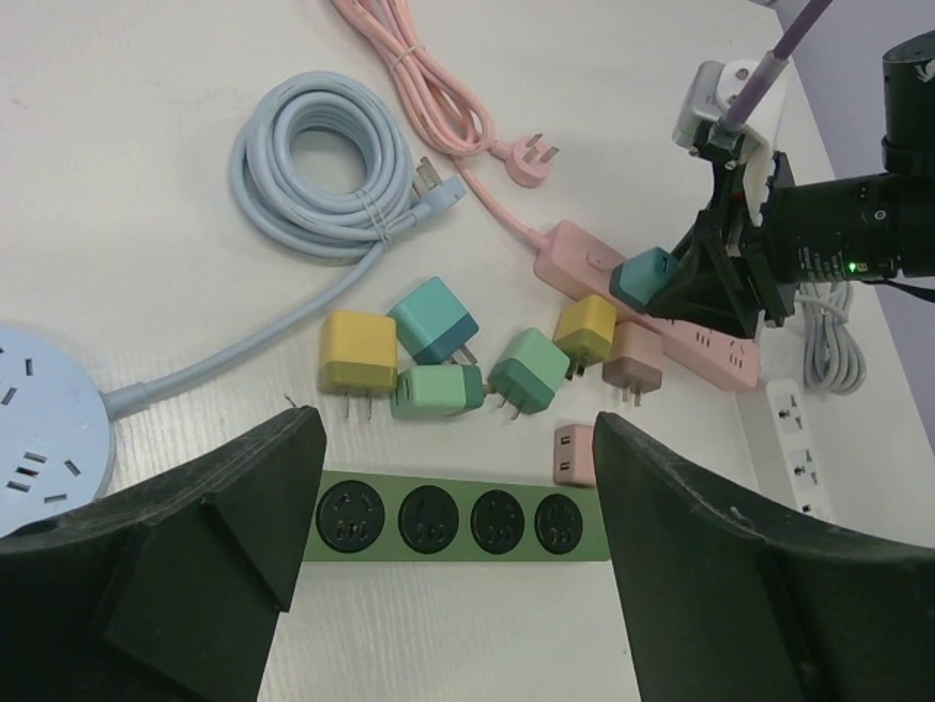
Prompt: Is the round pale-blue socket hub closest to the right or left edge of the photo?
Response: left

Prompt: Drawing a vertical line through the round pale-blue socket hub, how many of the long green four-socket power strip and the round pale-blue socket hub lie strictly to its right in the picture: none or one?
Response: one

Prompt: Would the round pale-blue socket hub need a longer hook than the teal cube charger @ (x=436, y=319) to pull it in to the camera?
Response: no

